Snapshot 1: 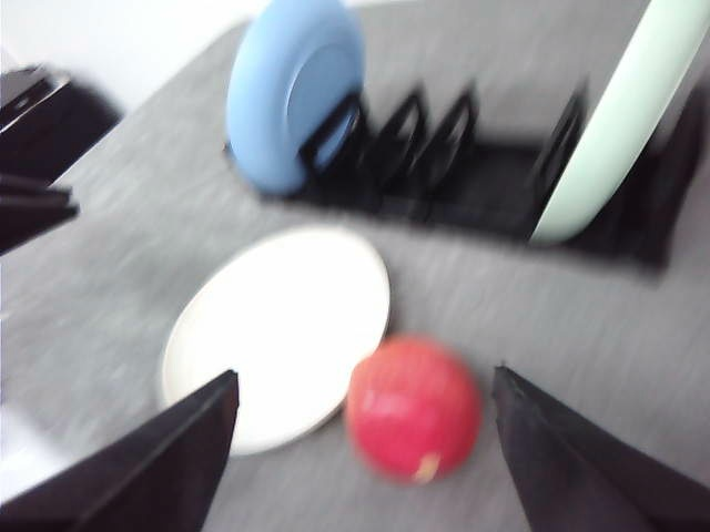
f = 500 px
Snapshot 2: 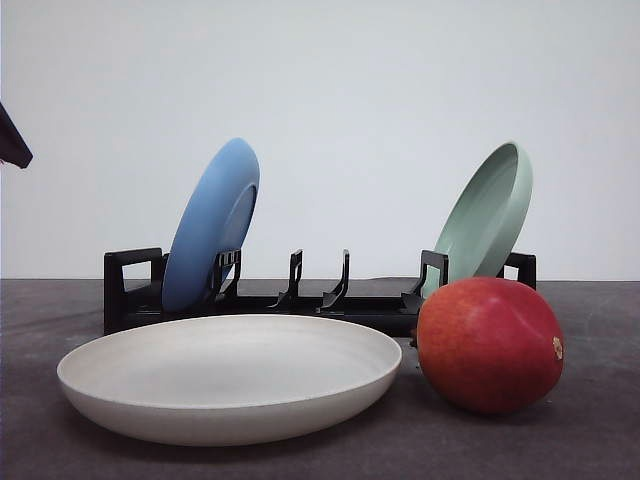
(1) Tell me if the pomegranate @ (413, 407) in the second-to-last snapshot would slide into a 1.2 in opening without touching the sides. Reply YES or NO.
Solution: NO
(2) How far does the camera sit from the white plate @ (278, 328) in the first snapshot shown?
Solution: 16.8 in
